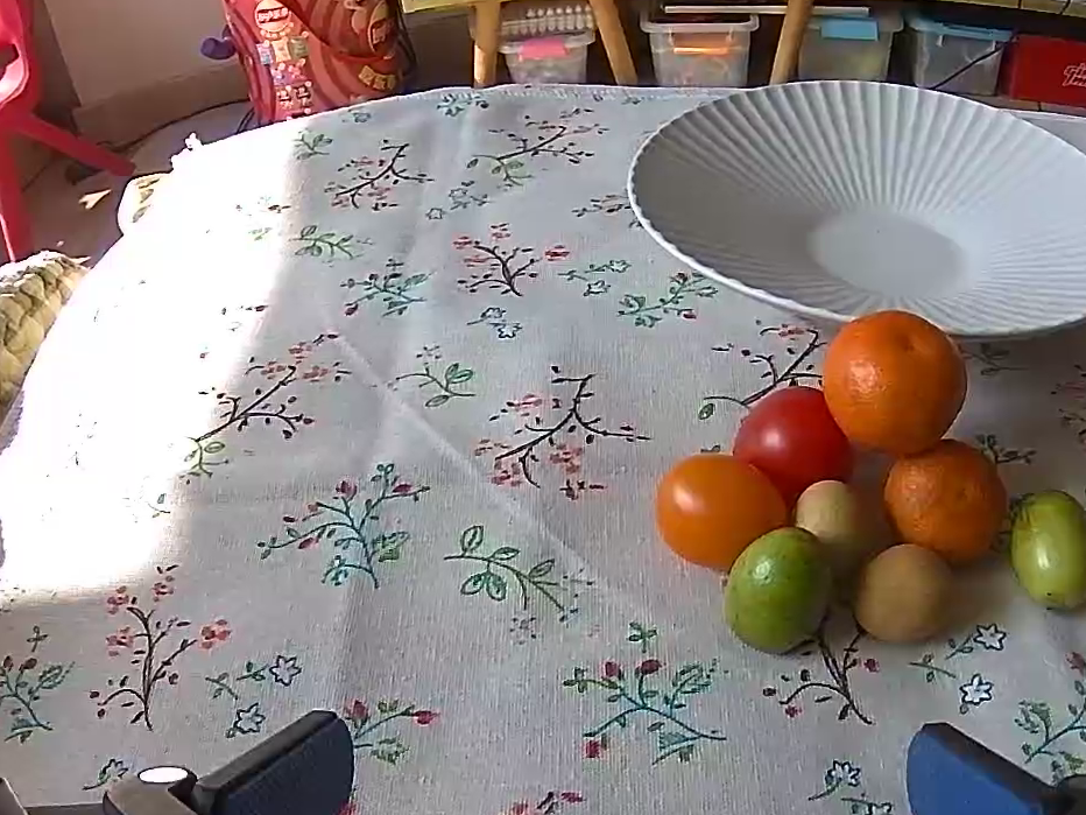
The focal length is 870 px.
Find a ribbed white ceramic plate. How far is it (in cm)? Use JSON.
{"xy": [834, 198], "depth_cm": 36.1}
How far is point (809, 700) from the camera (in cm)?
22.1
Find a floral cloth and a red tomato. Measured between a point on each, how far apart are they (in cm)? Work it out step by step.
Floral cloth: pixel (343, 441), depth ≈ 28.9 cm
Red tomato: pixel (789, 436), depth ≈ 24.6 cm
Gap in the image plane ≈ 14.5 cm
Depth gap = 28.9 − 24.6 = 4.3 cm
Total distance = √(gap in the image plane² + depth gap²) = √(14.5² + 4.3²) = 15.1 cm
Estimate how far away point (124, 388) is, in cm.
31.4
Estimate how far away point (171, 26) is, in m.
1.22
